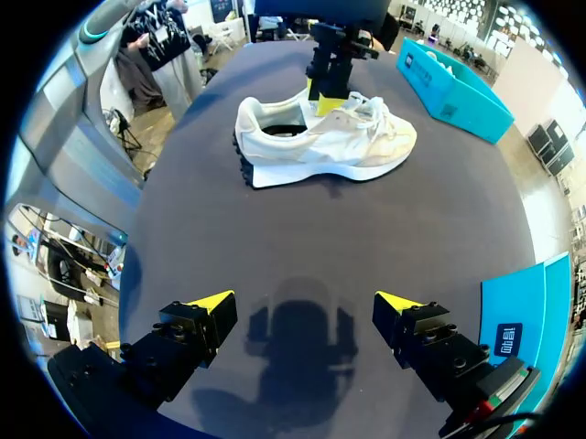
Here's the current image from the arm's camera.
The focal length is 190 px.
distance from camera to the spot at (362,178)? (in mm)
270 mm
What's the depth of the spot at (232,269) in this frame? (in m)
0.235 m
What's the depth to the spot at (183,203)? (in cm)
27.0 cm
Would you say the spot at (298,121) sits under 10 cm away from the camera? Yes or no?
no
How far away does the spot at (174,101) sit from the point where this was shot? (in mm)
1032 mm
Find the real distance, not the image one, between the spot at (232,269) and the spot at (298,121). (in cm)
22.7 cm
